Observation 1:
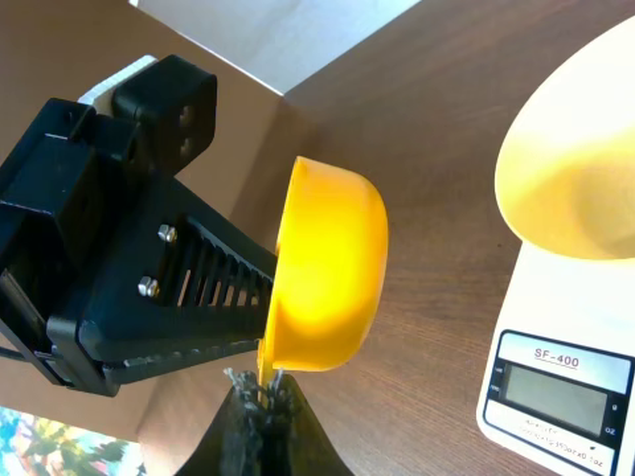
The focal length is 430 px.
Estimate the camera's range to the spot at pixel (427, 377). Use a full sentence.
Along the camera's viewing axis, the spot at pixel (427, 377) is 322 millimetres out.
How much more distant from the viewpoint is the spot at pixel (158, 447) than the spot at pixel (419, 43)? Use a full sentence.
Relative to the spot at pixel (419, 43), the spot at pixel (158, 447) is further back by 133 millimetres.
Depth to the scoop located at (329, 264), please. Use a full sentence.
From the viewpoint of this photo, the scoop located at (329, 264) is 105 millimetres away.
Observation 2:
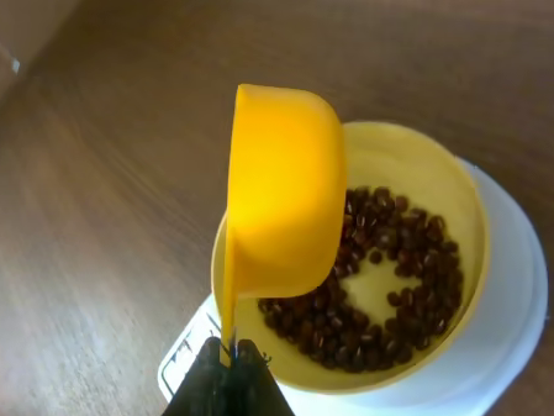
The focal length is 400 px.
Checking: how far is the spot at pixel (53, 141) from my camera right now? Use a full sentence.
Looking through the camera, the spot at pixel (53, 141) is about 537 millimetres away.
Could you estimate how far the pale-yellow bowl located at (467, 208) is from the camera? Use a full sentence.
By my estimate, the pale-yellow bowl located at (467, 208) is 168 millimetres from the camera.
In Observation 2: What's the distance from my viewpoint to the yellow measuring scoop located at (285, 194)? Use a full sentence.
The yellow measuring scoop located at (285, 194) lies at roughly 107 millimetres from the camera.
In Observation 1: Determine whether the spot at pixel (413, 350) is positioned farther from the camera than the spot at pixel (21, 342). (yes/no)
Yes
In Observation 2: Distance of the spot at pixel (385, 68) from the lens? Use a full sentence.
The distance between the lens and the spot at pixel (385, 68) is 316 millimetres.
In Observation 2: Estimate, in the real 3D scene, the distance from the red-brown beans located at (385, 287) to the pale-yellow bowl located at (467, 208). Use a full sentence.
The real-world distance between the red-brown beans located at (385, 287) and the pale-yellow bowl located at (467, 208) is approximately 53 millimetres.
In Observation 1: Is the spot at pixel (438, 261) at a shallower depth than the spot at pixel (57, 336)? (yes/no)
No
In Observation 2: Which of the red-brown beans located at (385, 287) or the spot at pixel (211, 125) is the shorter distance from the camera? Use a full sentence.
Depth-wise, of the red-brown beans located at (385, 287) and the spot at pixel (211, 125), the nearer is the red-brown beans located at (385, 287).
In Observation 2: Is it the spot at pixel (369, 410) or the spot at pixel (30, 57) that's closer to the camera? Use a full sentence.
Between the spot at pixel (369, 410) and the spot at pixel (30, 57), the one more in the foreground is the spot at pixel (369, 410).
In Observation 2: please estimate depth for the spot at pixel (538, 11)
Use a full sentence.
By my estimate, the spot at pixel (538, 11) is 277 millimetres from the camera.
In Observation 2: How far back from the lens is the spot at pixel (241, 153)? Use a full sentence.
The depth of the spot at pixel (241, 153) is 109 millimetres.
